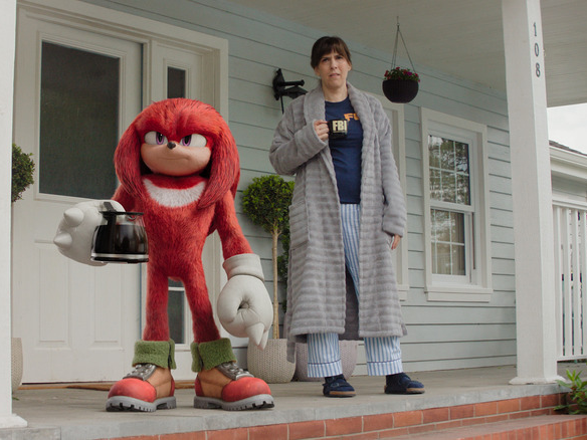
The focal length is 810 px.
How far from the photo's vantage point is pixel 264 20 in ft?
17.8

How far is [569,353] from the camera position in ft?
16.4

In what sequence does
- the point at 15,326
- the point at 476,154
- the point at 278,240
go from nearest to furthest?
the point at 15,326, the point at 278,240, the point at 476,154

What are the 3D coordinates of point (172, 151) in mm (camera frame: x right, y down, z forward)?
(-393, -223, 2616)

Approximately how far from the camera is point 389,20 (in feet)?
18.7

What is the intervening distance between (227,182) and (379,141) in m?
0.97

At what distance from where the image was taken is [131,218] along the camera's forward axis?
7.95 feet

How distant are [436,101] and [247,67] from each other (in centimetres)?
218

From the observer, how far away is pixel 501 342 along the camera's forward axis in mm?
7387

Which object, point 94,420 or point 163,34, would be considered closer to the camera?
point 94,420

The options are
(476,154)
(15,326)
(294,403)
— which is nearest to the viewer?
(294,403)

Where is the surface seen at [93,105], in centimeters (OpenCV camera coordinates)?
(-113, -64, 454)

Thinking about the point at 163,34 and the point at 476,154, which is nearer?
the point at 163,34

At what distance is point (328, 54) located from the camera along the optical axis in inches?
133

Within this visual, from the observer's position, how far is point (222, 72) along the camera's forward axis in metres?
5.02

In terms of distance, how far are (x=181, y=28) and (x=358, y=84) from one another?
1.70 metres

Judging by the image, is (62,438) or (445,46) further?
(445,46)

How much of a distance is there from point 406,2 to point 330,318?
2901 mm

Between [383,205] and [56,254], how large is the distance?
6.18ft

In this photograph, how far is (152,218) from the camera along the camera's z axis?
8.67 ft

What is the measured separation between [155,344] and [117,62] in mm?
2489

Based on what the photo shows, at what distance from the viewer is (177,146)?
261 cm

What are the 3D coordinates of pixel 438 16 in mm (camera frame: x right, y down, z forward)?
(1013, -1421, 5685)
